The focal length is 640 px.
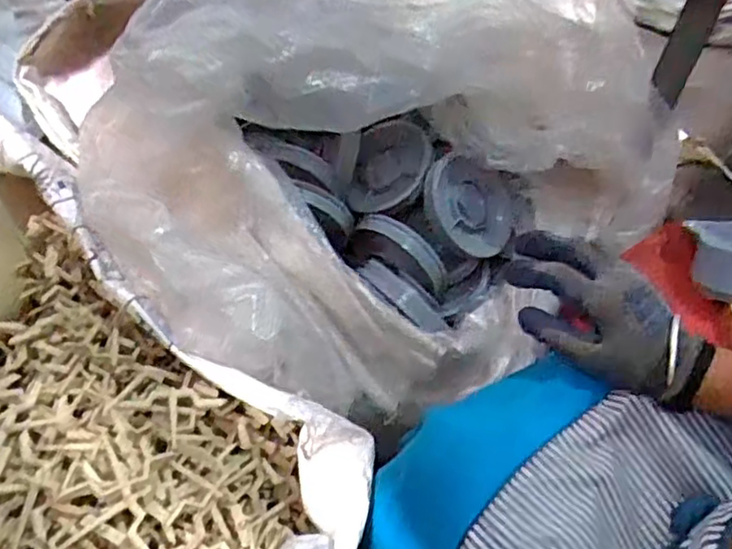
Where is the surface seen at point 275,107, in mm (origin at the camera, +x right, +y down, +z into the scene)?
(-93, -174, 658)

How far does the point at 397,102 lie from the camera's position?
0.705 m

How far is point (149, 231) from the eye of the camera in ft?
1.972

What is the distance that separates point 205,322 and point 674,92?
58.3 centimetres

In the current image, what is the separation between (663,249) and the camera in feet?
2.423

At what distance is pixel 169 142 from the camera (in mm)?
590

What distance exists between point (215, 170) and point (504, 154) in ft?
1.103

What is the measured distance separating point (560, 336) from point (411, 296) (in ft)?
0.820

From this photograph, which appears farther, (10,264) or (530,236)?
(10,264)

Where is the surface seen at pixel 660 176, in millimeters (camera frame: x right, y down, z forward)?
(340, -113, 721)

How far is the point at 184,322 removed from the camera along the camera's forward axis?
0.598 m

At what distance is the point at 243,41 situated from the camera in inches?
24.58

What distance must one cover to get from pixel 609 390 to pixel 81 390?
46.4cm

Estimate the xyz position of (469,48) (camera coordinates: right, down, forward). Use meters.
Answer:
(0.127, -0.276, 0.766)

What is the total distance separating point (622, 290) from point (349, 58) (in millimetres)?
386

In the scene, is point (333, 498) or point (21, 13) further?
point (21, 13)

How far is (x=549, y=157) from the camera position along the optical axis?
2.385 ft

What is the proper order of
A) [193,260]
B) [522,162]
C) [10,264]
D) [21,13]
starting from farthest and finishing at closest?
1. [21,13]
2. [522,162]
3. [10,264]
4. [193,260]

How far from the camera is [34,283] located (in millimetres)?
665

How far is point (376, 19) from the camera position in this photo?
2.184ft

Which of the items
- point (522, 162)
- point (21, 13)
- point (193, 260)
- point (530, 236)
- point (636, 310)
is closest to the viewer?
point (636, 310)

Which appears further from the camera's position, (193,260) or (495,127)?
(495,127)

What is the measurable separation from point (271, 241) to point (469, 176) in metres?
0.278
